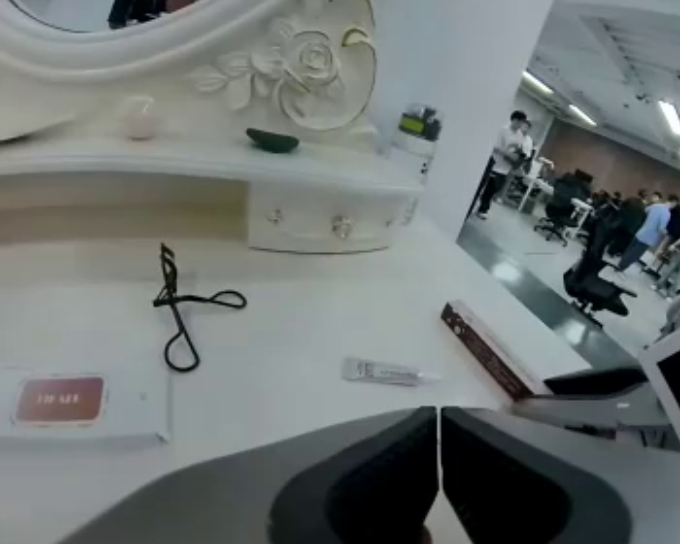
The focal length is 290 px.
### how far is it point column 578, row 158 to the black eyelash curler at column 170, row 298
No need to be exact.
5.02 m

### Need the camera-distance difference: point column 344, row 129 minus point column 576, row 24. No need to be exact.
-1.39 m

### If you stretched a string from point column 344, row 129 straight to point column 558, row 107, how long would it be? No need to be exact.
4.61 m

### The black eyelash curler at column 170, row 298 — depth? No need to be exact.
0.22 m

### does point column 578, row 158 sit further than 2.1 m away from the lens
yes

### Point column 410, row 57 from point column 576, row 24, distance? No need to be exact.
3.39 m

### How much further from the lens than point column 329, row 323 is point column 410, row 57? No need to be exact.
0.10 m

